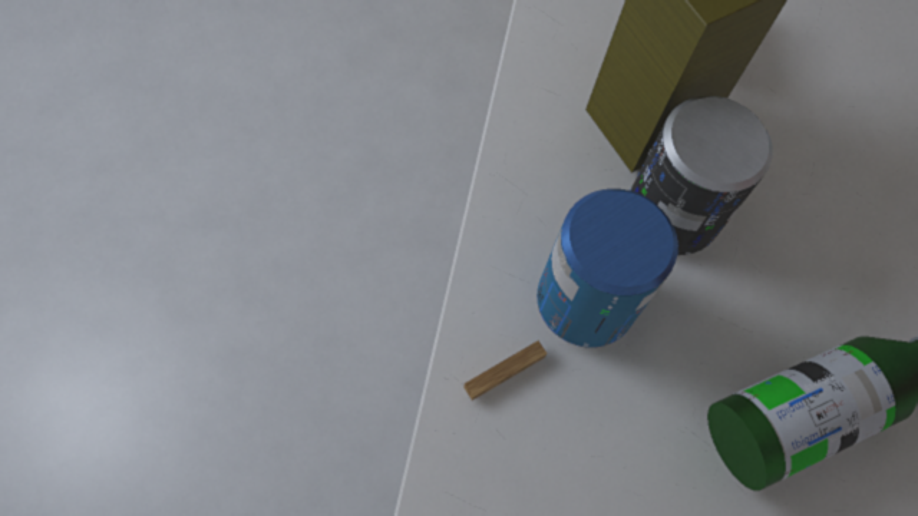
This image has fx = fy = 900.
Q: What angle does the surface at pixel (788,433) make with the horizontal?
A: roughly 15 deg
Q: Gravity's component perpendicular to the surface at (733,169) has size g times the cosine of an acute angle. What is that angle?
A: roughly 0 deg
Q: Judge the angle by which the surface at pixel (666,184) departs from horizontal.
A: roughly 90 deg
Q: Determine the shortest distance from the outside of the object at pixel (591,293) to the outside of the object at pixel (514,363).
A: roughly 1.4 centimetres
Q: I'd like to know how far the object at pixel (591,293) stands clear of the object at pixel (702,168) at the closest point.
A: roughly 2.9 centimetres
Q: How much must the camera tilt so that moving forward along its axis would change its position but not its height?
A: roughly 66 deg
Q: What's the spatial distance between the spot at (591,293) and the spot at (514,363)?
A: roughly 9.6 centimetres
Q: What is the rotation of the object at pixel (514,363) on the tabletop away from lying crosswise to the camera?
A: roughly 32 deg
